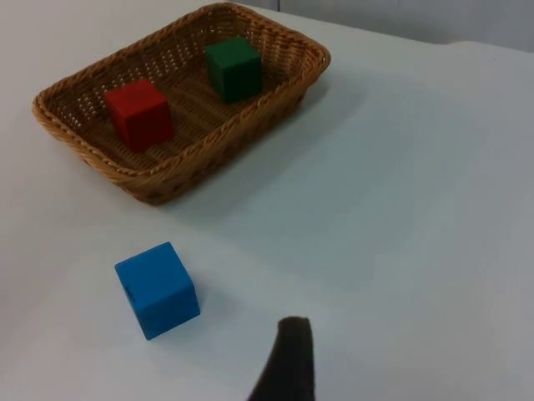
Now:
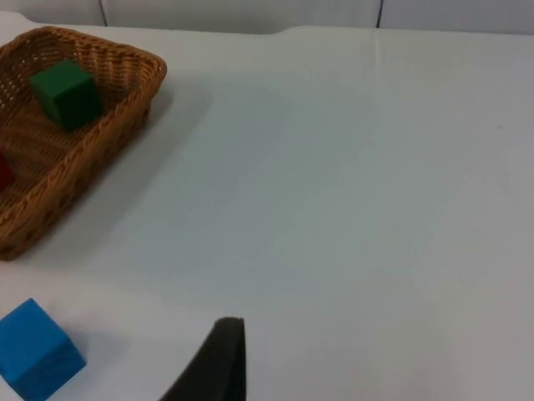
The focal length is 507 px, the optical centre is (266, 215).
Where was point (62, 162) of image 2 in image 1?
[219, 128]
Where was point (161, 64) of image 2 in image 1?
[326, 55]
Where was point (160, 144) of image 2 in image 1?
[306, 131]
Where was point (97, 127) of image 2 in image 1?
[255, 103]
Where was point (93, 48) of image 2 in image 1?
[266, 29]
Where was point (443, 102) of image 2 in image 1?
out of view
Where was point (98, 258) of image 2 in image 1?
[229, 223]
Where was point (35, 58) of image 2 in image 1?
[212, 30]
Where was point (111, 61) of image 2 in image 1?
[279, 44]
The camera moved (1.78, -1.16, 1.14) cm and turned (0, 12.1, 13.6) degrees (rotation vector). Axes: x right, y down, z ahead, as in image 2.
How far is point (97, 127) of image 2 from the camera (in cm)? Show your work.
Same point in image 1: (255, 103)
Lens distortion: small
Corrected for the turn = (255, 103) rotated by (0, -12.1, -13.6) degrees = (119, 118)
Shift in x = 119 - 97 = 22 px
Pixels from centre = 119 - 266 = -147 px
Depth = (focal length * move right - pixels from centre * move ahead) / shift = (507 * 1.78 - (-147) * 1.14) / 22 = (902.46 - (-167.58)) / 22 = 1070.04 / 22 = 48.6 cm
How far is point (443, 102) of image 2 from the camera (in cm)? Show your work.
Same point in image 1: out of view, so can't triangulate
Estimated depth: about 61.2 cm
